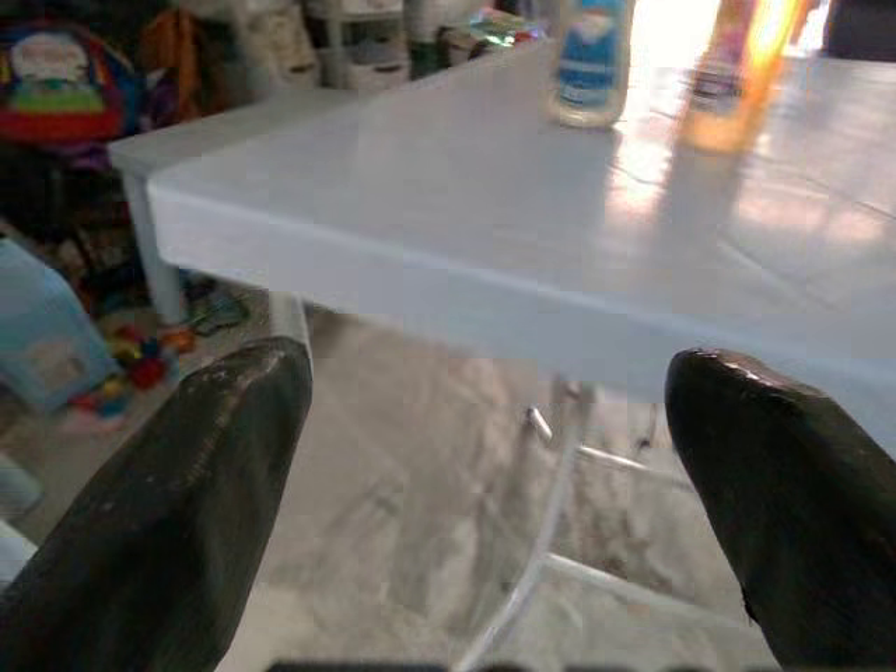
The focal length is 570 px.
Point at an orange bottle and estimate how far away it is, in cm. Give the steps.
Location: (738, 69)
Opposite edges: (702, 56), (773, 81)
Apparent size = sqrt((773 - 702)^2 + (81 - 56)^2) = 75 px
Physical size: about 4.6 cm
Depth = focal length * physical size / apparent size = 570 * 4.6 / 75 = 35.0 cm
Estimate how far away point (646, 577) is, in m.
0.915
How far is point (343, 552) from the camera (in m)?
0.933
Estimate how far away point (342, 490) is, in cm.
104.3
